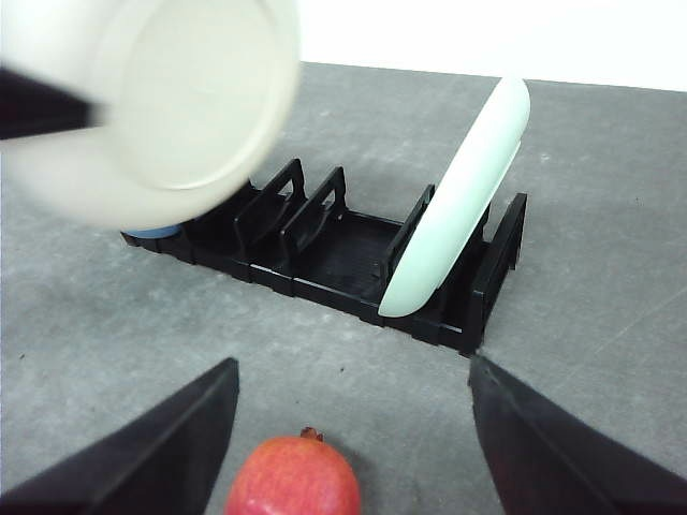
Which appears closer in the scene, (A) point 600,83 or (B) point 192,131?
(B) point 192,131

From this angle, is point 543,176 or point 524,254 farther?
point 543,176

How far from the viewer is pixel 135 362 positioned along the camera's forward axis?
42.1 centimetres

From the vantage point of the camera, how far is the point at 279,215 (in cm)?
49.7

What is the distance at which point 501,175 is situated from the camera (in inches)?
11.91

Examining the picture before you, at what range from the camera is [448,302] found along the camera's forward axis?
1.307ft

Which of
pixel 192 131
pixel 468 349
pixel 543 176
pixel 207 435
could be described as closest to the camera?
pixel 207 435

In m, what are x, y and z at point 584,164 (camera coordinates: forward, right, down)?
(0.538, 0.255, -0.101)

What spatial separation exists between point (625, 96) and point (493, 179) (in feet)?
1.50

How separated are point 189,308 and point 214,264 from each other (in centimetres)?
5.2

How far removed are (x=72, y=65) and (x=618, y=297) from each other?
1.352ft

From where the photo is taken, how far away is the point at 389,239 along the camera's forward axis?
0.48 meters

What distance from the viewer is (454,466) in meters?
0.33

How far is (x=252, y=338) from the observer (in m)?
0.42

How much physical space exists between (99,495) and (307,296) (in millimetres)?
378

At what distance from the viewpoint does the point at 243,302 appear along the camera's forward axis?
1.500 ft

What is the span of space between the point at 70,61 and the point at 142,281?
0.32m

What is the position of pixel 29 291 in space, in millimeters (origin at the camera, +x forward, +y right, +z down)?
(505, -335, 36)

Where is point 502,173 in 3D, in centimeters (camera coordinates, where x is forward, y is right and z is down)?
(30.3, 9.3, -5.2)

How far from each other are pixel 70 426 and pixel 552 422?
40.5 centimetres

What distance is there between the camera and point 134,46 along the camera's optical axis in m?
0.23

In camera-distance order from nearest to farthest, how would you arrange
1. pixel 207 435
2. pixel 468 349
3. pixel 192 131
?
pixel 207 435
pixel 192 131
pixel 468 349

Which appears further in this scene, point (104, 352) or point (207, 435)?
point (104, 352)
